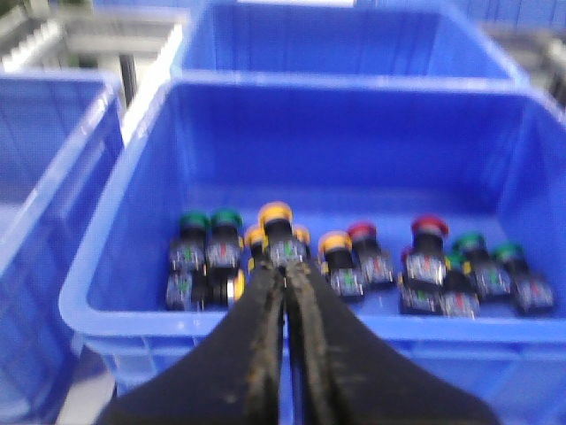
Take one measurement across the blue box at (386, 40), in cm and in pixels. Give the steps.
Real span ≈ 42.2 cm
Edges: (191, 30), (496, 46)
Span in the image = √((496 − 191)² + (46 − 30)²) = 305 px
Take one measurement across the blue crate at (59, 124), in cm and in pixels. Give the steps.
Real span ≈ 33.4 cm
Edges: (61, 73), (61, 403)
Span in the image = 403 − 73 = 330 px
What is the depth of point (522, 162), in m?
0.506
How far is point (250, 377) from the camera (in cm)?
6.2
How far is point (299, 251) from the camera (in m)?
0.434
